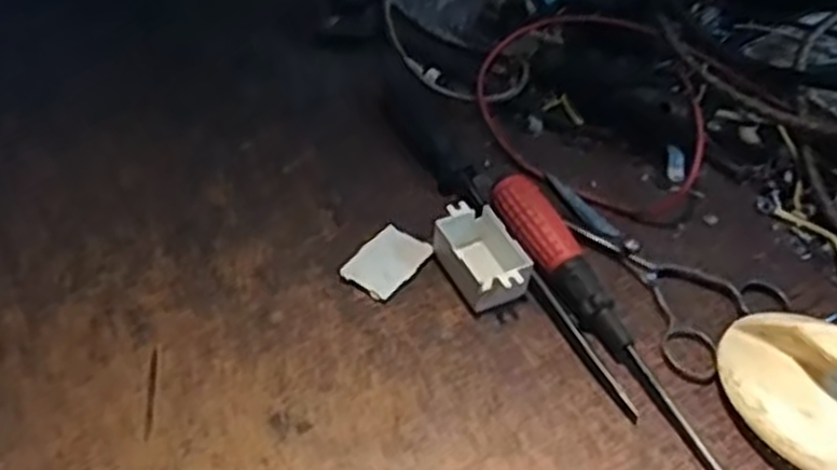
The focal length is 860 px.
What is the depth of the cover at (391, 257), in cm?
39.3
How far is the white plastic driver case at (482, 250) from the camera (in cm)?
38.8
